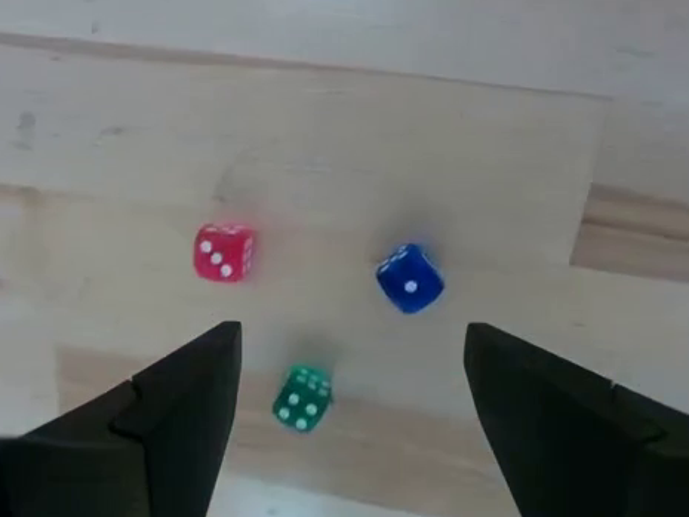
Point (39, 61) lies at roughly 0.130m from the camera.
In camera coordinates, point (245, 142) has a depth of 0.132m.
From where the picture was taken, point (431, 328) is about 0.142m away.
